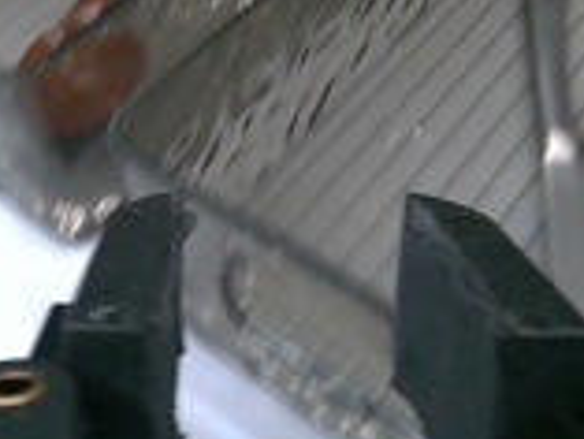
> Estimate the camera's range to the metal knife @ 563,146. Use millimeters. Reply in plain English.
The camera is 275 mm from the metal knife @ 563,146.
> The red spoon @ 87,76 further away than pixel 306,232? (yes/no)
no
> Would you say pixel 422,79 is behind pixel 477,385, depth-wise, from the camera's view? (yes/no)
yes
> Tell me how far it is between pixel 306,232 and the red spoon @ 87,76. Use millimeters. Reply in plain English.
86 mm or so.
> Find the distance between pixel 399,161 and the camera. Use millimeters. Reply in plain English.
Looks like 271 mm.
